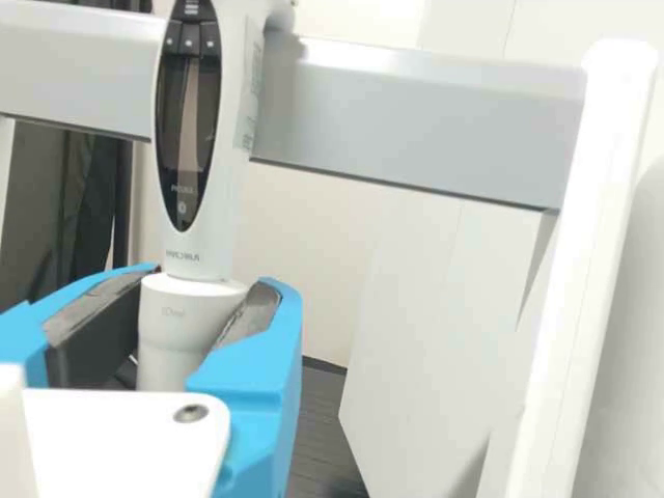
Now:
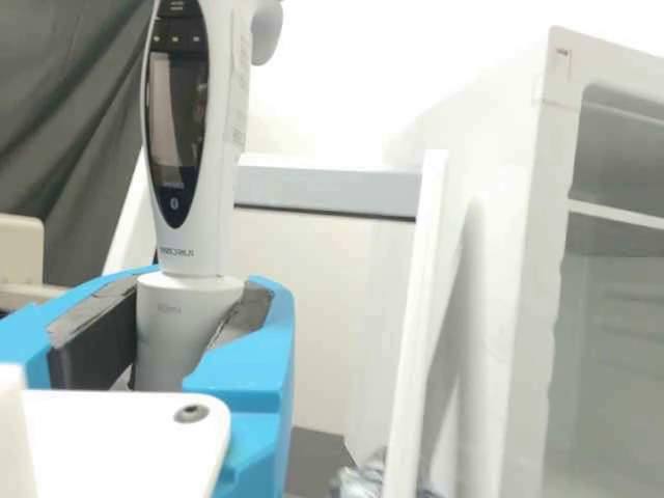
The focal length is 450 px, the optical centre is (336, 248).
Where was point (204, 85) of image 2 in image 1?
moved
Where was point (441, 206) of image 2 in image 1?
[629, 193]
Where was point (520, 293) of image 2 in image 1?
out of view
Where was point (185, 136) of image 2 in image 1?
moved
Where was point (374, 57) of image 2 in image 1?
out of view
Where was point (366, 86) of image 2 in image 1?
out of view
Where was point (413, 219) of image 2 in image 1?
[545, 209]
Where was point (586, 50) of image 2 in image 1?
out of view
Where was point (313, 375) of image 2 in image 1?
[301, 283]
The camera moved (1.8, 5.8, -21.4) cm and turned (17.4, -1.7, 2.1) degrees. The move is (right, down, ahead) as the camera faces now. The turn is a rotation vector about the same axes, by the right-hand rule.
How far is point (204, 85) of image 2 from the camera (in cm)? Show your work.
In image 1: it moved, so can't triangulate
Depth by eye ≈ 10.5 cm
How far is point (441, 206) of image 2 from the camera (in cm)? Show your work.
In image 1: (629, 193)
Lens distortion: small
Corrected for the turn = (629, 193) rotated by (-17.4, 1.7, -2.1) degrees = (650, 320)
Shift in x = 650 - 441 = 209 px
Pixels from centre = 650 - 336 = 314 px
Depth = (focal length · move right - pixels from centre · move ahead) / shift = (450 · 1.8 - 314 · (-21.4)) / 209 = (810 - (-6719.6)) / 209 = 7529.6 / 209 = 36.0 cm
